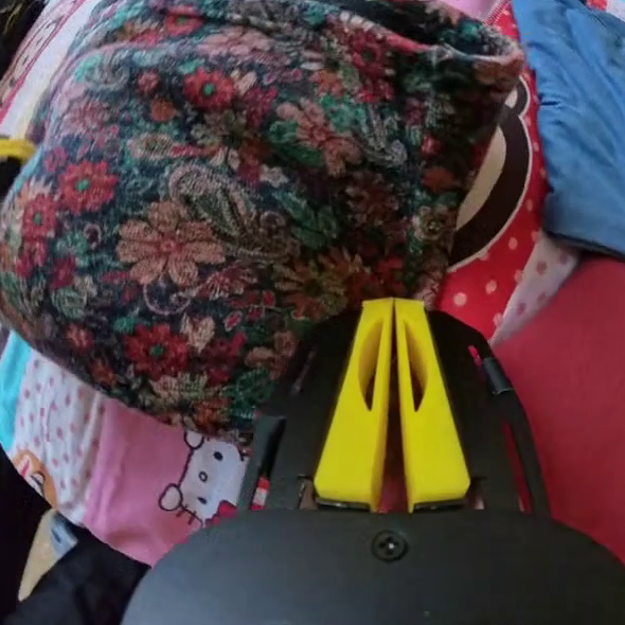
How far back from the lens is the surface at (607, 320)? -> 91 mm
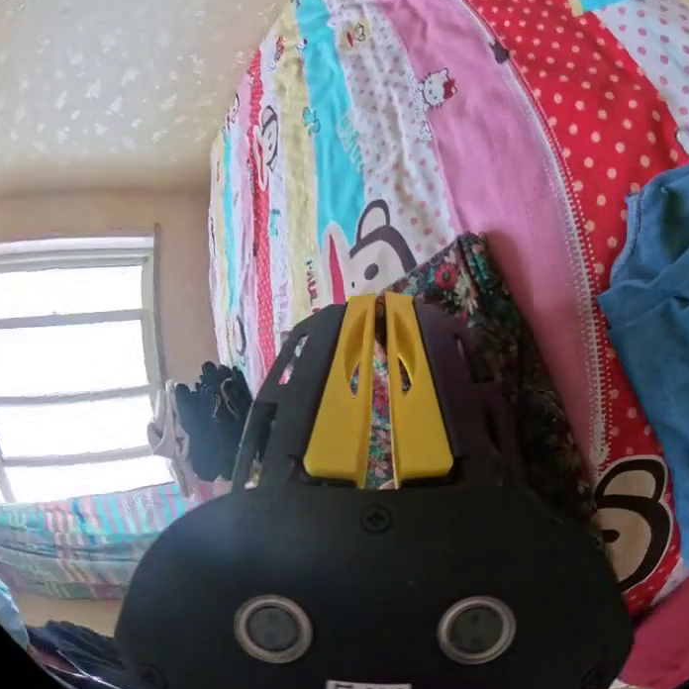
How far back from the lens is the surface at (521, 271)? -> 158 mm
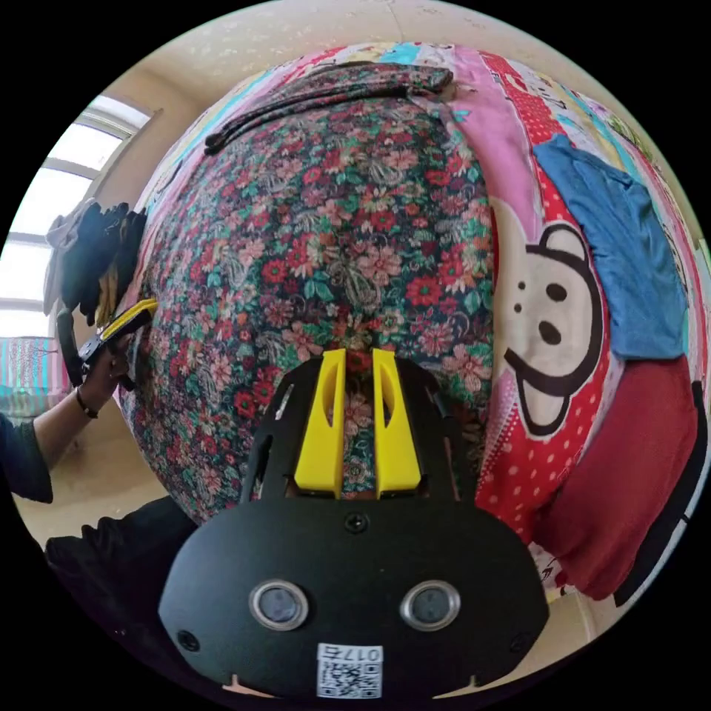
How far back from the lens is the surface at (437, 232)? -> 124 mm
